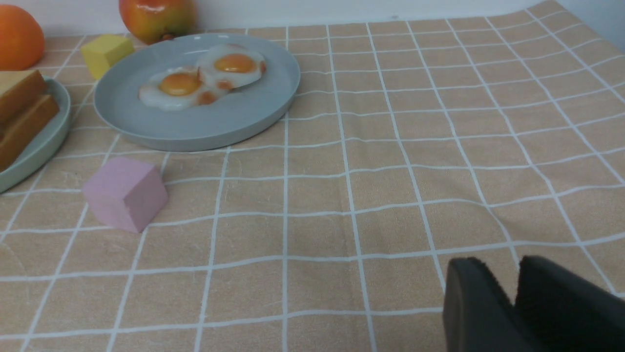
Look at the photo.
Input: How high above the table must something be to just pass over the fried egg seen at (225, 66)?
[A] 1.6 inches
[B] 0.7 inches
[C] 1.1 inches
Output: B
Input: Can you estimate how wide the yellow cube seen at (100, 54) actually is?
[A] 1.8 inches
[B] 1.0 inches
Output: A
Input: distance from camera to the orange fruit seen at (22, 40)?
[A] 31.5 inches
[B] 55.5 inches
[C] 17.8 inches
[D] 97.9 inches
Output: C
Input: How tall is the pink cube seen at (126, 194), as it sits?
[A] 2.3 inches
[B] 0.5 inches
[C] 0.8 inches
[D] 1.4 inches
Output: D
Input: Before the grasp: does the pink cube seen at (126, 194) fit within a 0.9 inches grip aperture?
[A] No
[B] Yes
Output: A
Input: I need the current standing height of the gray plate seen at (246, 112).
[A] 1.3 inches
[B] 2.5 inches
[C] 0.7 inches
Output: C
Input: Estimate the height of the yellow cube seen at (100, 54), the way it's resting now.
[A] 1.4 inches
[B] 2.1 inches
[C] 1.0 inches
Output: A
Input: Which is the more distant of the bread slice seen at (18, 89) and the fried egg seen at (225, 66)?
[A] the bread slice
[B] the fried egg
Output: B
